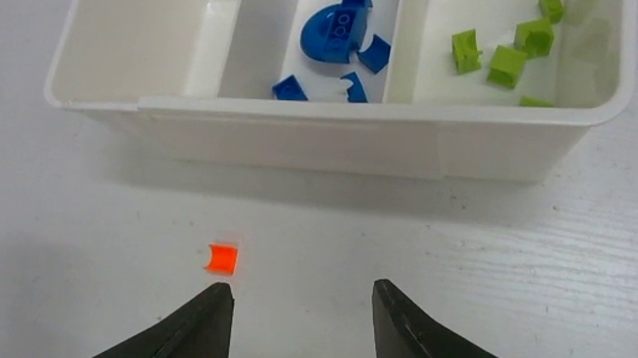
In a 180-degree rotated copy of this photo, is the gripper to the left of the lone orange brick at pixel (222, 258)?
yes
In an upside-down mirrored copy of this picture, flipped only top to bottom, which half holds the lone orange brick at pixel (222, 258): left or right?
left
